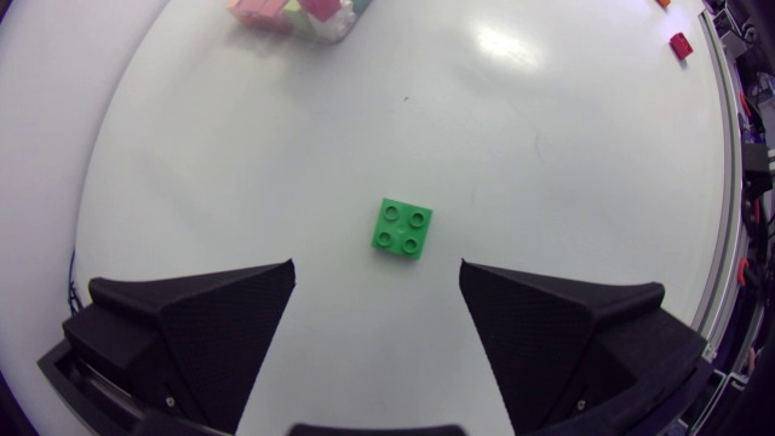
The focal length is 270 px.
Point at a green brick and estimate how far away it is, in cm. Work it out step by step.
Pixel: (403, 228)
Edge pixels: (394, 253), (408, 204)
Size in the image = sqrt((408 - 394)**2 + (253 - 204)**2) = 51 px
True size ~ 3.1 cm
Distance = focal length * true size / size in the image = 270 * 3.1 / 51 = 16.4 cm
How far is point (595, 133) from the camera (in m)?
0.167
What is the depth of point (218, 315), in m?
0.062
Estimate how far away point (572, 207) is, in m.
0.167
